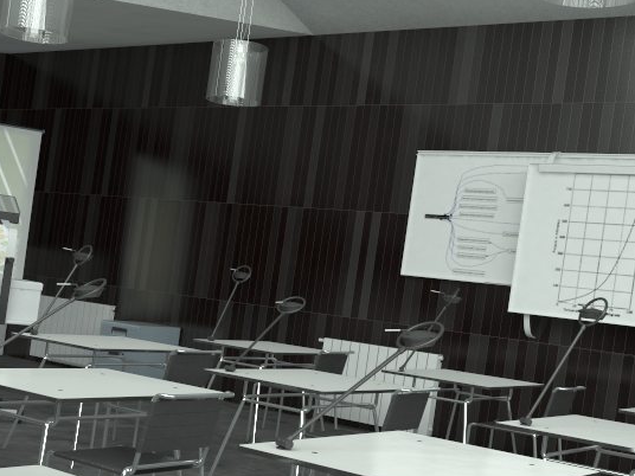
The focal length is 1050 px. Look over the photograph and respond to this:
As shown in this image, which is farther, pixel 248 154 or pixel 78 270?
pixel 78 270

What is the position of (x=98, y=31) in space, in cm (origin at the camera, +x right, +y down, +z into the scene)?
(-190, -180, 912)

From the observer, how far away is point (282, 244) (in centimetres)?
904

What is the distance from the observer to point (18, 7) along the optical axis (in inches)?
210

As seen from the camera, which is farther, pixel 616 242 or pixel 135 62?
pixel 135 62

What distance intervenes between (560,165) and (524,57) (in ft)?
3.37

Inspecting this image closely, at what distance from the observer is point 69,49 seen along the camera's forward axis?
35.4ft

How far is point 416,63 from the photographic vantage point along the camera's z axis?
28.1ft

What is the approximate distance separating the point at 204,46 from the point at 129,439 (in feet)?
14.7

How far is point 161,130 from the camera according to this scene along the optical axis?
10.0 metres

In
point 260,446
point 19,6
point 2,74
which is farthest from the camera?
point 2,74

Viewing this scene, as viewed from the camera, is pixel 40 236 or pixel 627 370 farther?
pixel 40 236

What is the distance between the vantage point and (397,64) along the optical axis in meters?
8.66

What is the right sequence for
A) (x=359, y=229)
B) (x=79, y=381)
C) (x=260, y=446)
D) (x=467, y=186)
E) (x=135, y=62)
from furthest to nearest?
(x=135, y=62) > (x=359, y=229) > (x=467, y=186) > (x=79, y=381) > (x=260, y=446)

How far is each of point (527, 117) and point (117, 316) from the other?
438 cm

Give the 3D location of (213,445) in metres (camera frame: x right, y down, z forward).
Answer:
(-0.67, 1.35, 6.75)

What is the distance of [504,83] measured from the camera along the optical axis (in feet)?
26.6

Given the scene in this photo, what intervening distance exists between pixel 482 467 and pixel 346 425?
5570 mm

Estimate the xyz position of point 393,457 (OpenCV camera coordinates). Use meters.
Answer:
(0.22, 0.62, 2.97)

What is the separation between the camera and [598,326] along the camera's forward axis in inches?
293

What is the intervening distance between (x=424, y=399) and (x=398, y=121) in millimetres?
3931

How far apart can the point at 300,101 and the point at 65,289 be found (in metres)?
3.22

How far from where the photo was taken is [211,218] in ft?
31.2
